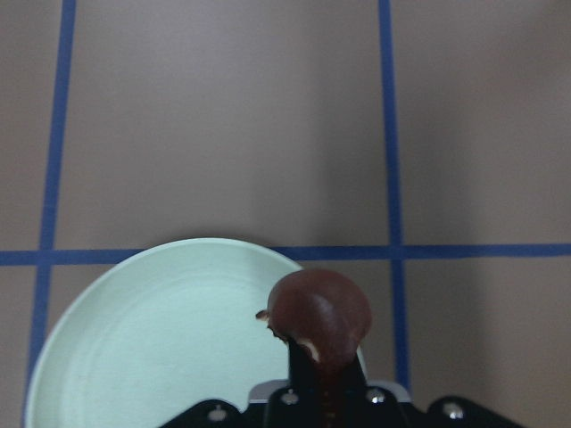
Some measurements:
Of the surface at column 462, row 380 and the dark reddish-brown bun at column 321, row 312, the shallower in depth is the dark reddish-brown bun at column 321, row 312.
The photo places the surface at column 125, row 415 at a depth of 26.0 centimeters.
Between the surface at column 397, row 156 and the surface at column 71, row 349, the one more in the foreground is the surface at column 71, row 349.
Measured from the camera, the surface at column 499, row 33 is 33.2 centimeters away.
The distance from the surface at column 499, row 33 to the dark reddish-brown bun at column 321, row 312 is 30.5 centimeters.
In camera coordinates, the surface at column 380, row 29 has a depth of 32.3 centimeters.
